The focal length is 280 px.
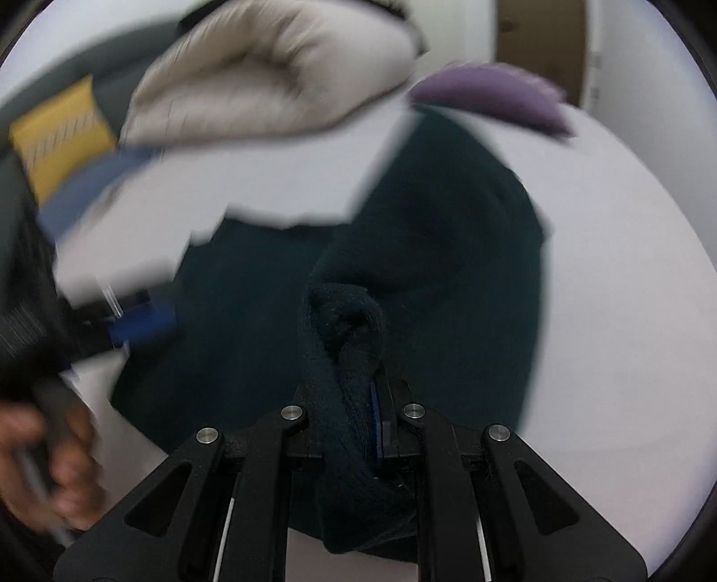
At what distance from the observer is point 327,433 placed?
7.1 centimetres

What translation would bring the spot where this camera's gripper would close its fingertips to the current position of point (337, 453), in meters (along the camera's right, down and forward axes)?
(-0.005, 0.009, -0.061)

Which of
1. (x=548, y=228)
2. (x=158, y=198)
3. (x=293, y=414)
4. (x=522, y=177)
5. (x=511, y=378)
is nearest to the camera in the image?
(x=293, y=414)

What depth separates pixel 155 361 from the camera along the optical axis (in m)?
0.166

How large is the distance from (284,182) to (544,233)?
286mm

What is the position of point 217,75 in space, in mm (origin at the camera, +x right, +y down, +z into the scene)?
(-264, -426, 378)

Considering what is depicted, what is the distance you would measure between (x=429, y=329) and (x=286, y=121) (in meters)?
0.422

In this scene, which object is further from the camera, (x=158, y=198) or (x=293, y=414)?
(x=158, y=198)

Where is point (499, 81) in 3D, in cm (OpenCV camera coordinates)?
(28.7, -40.1, 35.9)

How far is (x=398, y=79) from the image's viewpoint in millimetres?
599

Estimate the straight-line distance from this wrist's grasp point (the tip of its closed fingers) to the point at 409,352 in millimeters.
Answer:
33

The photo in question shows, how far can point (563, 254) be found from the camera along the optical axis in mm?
192

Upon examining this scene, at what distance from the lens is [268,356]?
0.529 ft

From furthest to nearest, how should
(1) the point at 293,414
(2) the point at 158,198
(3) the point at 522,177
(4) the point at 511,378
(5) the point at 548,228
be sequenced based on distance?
(2) the point at 158,198, (3) the point at 522,177, (5) the point at 548,228, (4) the point at 511,378, (1) the point at 293,414

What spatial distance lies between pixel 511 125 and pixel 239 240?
1.623 ft

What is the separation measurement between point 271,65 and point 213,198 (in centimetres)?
32.3

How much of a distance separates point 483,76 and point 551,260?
1.455 feet

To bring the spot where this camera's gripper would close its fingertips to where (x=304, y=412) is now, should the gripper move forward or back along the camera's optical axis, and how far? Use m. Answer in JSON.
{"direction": "back", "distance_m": 0.054}

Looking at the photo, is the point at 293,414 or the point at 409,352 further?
the point at 409,352

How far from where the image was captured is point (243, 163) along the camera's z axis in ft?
1.208

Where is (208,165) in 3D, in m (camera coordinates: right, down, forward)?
(-0.243, -0.215, 0.397)

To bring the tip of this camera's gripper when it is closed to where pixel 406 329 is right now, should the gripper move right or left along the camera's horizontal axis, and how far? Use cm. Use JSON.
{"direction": "right", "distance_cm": 2.9}

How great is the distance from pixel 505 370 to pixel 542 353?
0.121 feet

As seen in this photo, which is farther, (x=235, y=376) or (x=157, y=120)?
(x=157, y=120)

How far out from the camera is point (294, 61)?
0.343 m

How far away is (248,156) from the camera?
382mm

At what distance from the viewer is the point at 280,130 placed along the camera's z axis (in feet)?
1.335
